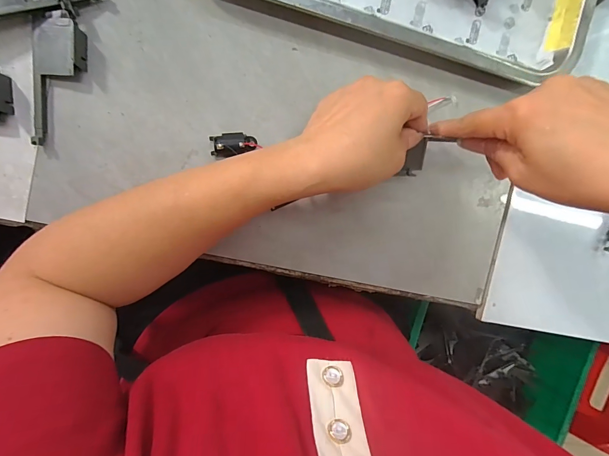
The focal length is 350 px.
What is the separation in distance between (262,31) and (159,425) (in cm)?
28.5

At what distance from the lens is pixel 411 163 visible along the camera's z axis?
0.296 metres

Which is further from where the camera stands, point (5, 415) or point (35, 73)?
point (35, 73)

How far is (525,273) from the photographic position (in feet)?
1.185

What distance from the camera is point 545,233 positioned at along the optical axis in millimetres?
359

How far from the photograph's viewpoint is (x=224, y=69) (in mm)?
278

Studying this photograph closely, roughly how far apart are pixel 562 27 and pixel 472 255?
21.7cm

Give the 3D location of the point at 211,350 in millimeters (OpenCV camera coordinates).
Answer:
(-62, 82, 230)

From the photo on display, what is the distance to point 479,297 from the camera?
352 mm

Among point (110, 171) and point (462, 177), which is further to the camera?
point (462, 177)

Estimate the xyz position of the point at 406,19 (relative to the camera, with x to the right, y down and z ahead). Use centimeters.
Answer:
(8.6, -17.8, 30.9)

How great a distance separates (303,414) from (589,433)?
110.8 cm

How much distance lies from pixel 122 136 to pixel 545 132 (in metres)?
0.283

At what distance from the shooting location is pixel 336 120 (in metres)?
0.231

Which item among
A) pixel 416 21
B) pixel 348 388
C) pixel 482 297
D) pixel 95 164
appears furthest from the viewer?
pixel 482 297

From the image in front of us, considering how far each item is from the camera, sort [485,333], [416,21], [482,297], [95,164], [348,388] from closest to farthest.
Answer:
[348,388] < [95,164] < [416,21] < [482,297] < [485,333]

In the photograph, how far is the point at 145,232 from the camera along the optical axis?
0.693 ft

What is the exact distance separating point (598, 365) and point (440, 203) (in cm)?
98.4

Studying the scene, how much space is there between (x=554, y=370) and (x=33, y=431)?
0.979 m

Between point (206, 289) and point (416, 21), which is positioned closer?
point (416, 21)

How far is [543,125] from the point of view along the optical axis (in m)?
0.212

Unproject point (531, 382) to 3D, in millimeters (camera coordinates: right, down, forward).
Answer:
(511, 352, 845)

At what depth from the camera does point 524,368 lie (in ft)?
2.742
